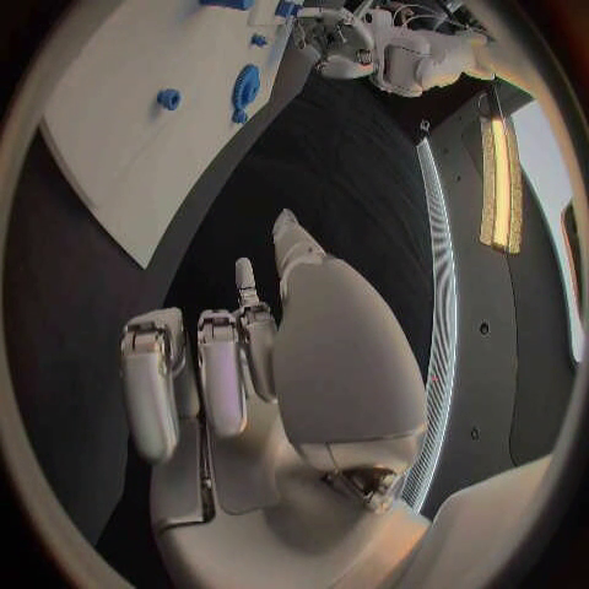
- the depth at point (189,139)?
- Approximately 137 mm.
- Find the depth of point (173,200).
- Approximately 170 mm.
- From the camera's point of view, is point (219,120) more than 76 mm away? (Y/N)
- Y.
